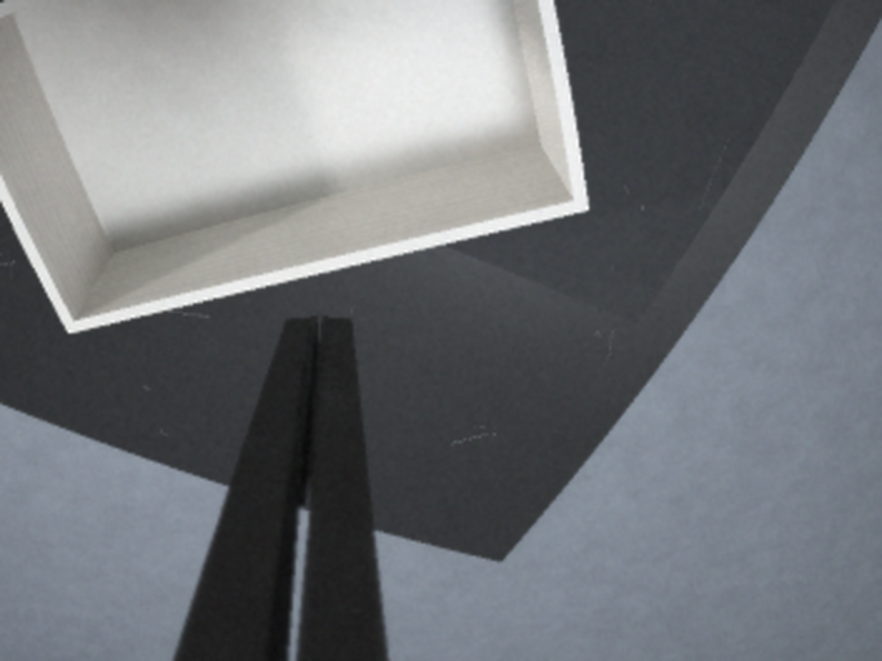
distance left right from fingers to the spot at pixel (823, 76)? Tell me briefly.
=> 186 millimetres to the right, more or less.
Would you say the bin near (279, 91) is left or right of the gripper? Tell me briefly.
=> I'm going with left.
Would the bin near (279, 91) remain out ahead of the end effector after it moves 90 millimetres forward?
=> Yes.
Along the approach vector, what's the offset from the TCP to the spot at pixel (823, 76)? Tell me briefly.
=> The spot at pixel (823, 76): 147 millimetres.
